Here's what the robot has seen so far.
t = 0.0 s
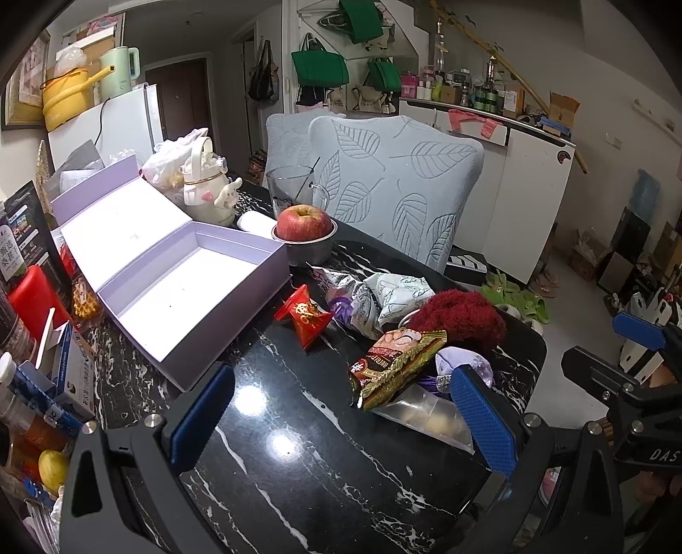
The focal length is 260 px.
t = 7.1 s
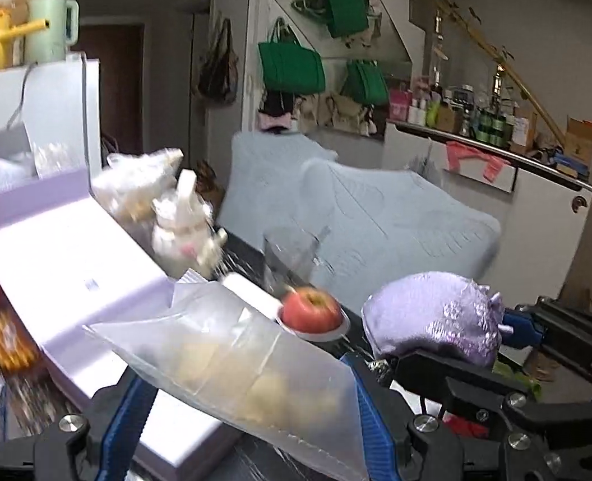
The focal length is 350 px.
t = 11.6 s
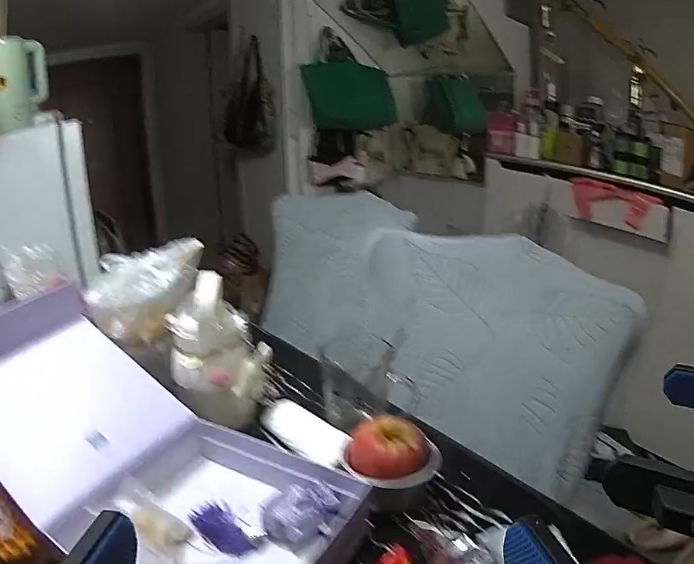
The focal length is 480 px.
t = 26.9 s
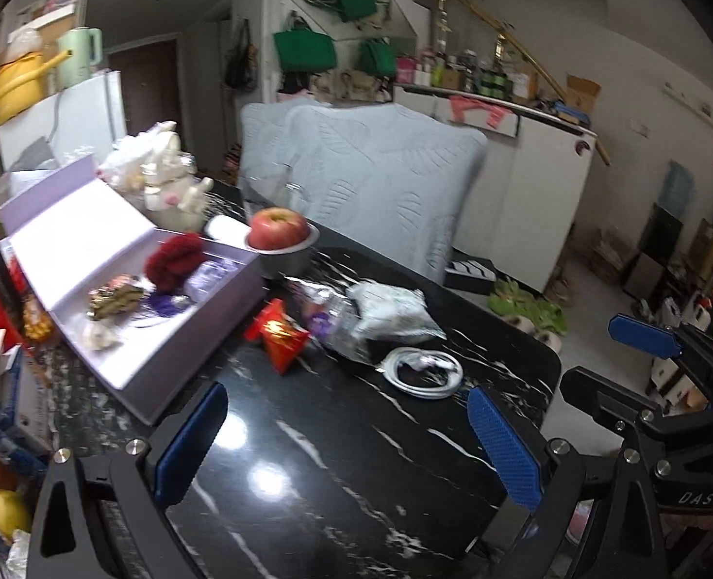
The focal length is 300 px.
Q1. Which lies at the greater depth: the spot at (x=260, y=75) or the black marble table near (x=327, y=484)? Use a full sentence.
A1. Of the spot at (x=260, y=75) and the black marble table near (x=327, y=484), the one with the larger depth is the spot at (x=260, y=75).

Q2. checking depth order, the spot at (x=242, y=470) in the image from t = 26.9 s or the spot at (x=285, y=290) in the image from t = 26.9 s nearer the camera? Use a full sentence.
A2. When the spot at (x=242, y=470) in the image from t = 26.9 s and the spot at (x=285, y=290) in the image from t = 26.9 s are compared by distance to the camera, the closer is the spot at (x=242, y=470) in the image from t = 26.9 s.

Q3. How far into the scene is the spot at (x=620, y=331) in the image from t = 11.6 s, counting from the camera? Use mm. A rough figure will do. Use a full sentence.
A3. The spot at (x=620, y=331) in the image from t = 11.6 s appears at a camera distance of 513 mm.

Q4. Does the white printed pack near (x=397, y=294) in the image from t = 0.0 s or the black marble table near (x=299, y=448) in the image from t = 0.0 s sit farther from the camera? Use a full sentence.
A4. Seen from the camera, of the white printed pack near (x=397, y=294) in the image from t = 0.0 s and the black marble table near (x=299, y=448) in the image from t = 0.0 s the further one is the white printed pack.

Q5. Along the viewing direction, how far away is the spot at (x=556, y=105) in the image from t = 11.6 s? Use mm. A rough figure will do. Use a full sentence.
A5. The depth at the spot at (x=556, y=105) in the image from t = 11.6 s is 1800 mm.

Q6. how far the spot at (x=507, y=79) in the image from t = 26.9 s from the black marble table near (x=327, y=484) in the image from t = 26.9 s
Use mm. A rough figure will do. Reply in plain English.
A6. Straight-line distance, the spot at (x=507, y=79) in the image from t = 26.9 s to the black marble table near (x=327, y=484) in the image from t = 26.9 s: 1733 mm.

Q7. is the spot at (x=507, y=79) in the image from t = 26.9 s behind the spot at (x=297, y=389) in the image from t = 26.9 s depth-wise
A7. Yes.

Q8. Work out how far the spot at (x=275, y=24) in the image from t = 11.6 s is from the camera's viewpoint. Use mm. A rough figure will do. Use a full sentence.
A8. The image puts the spot at (x=275, y=24) in the image from t = 11.6 s at a depth of 2028 mm.

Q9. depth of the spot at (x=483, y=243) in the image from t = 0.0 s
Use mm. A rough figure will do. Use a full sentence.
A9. Seen from the camera, the spot at (x=483, y=243) in the image from t = 0.0 s lies at a depth of 1482 mm.

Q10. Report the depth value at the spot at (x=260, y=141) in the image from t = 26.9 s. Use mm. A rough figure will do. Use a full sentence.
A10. The distance from the camera to the spot at (x=260, y=141) in the image from t = 26.9 s is 916 mm.

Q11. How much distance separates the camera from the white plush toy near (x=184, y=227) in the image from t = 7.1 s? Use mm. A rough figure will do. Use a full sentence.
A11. Relative to the camera, the white plush toy near (x=184, y=227) in the image from t = 7.1 s sits at a depth of 497 mm.

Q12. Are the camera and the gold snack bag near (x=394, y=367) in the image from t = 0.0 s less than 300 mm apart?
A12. Yes.

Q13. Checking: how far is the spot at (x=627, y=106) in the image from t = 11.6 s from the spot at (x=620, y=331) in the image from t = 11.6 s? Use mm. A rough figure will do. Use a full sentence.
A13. Measured point to point, the spot at (x=627, y=106) in the image from t = 11.6 s and the spot at (x=620, y=331) in the image from t = 11.6 s are 1624 mm apart.

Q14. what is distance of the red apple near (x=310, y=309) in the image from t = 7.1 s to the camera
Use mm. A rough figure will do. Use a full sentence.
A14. Along the camera's viewing axis, the red apple near (x=310, y=309) in the image from t = 7.1 s is 418 mm out.

